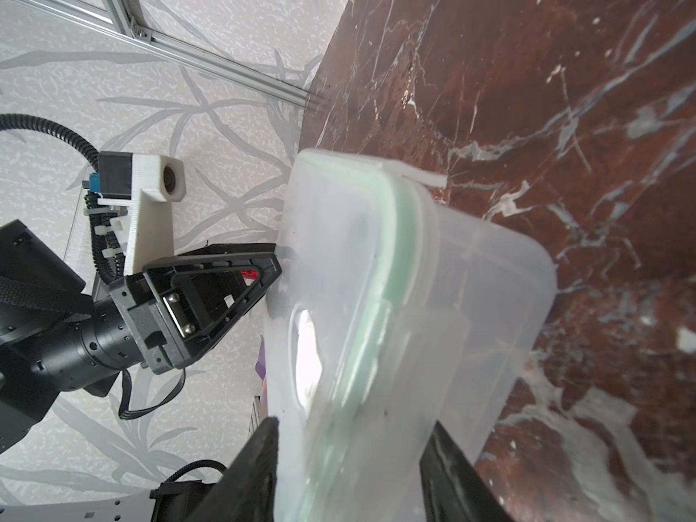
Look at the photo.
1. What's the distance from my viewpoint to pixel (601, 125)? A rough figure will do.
It's about 10 centimetres away.
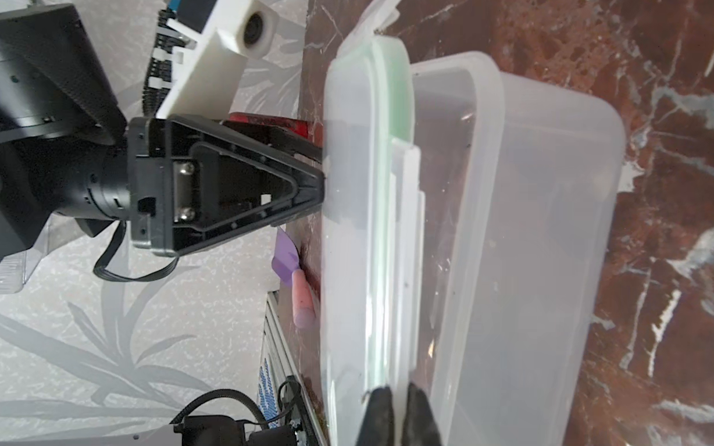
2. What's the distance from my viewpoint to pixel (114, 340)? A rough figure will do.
It's about 73 centimetres away.
